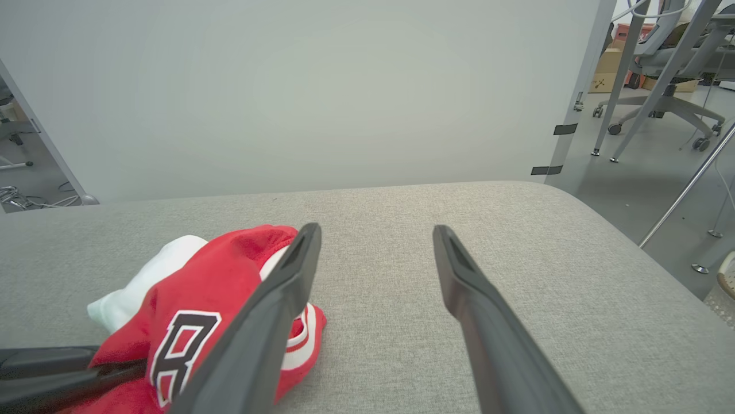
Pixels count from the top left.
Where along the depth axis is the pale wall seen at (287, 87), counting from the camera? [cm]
54.7

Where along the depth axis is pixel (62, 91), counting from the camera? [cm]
56.8

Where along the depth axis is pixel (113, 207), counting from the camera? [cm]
43.1

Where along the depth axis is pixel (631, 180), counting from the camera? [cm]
122.7

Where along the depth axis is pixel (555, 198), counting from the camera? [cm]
40.4

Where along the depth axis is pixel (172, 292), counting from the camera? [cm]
16.1

